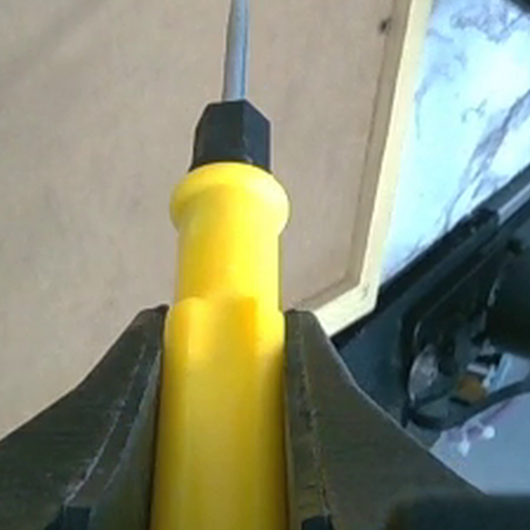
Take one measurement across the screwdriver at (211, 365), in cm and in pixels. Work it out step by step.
Physical size ≈ 1.5 cm
Endpoints: (163, 365), (281, 365)
Size in pixels = 281 - 163 = 118 px
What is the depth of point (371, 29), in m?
0.327
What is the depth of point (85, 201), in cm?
24.4
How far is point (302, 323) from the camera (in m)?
0.131
